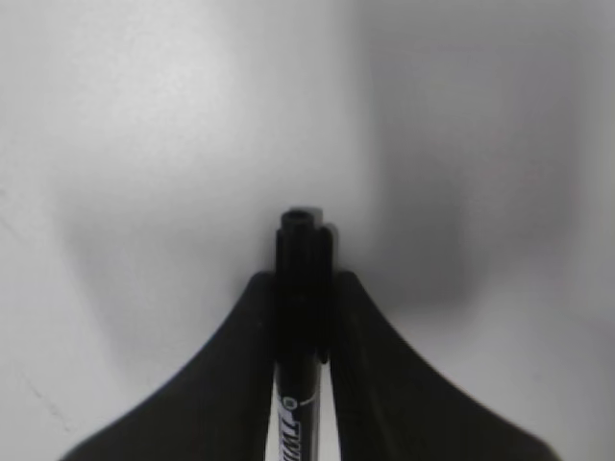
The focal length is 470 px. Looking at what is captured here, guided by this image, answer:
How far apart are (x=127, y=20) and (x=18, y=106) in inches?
1.09

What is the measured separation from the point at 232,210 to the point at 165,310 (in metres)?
0.031

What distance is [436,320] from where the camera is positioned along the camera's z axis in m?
0.118

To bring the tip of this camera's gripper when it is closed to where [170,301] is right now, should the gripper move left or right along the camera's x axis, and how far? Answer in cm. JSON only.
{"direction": "left", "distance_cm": 3.2}

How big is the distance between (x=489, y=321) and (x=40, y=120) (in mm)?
111

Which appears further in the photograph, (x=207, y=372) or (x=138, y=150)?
(x=138, y=150)

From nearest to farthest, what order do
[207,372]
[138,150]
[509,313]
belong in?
1. [207,372]
2. [138,150]
3. [509,313]

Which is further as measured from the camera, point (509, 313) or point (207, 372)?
point (509, 313)

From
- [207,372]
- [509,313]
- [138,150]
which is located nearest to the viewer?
[207,372]

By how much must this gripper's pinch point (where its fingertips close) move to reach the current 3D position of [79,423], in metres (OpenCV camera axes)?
(-0.059, 0.030, 0.004)

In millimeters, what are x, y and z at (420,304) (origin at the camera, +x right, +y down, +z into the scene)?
(27, 23, 116)

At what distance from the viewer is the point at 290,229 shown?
3.94 inches

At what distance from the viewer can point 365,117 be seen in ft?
0.317

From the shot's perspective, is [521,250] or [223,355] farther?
[521,250]

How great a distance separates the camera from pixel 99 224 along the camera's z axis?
0.103 metres

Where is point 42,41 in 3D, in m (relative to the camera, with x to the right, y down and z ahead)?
(-0.049, -0.032, 0.088)

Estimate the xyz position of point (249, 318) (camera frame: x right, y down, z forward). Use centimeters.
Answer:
(-1.2, 2.1, 9.4)

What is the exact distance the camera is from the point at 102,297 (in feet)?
0.363

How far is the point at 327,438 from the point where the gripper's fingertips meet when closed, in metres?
0.041

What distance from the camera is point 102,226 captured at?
103 millimetres

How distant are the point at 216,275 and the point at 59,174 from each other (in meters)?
0.039

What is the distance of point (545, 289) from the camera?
0.116m

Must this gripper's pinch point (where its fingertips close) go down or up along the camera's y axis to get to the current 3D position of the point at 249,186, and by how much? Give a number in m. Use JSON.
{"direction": "up", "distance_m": 0.031}

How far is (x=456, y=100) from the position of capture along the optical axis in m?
0.096

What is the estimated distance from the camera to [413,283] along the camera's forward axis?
4.47 inches

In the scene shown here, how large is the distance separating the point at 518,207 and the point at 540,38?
0.117ft

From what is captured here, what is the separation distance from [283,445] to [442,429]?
0.074 meters
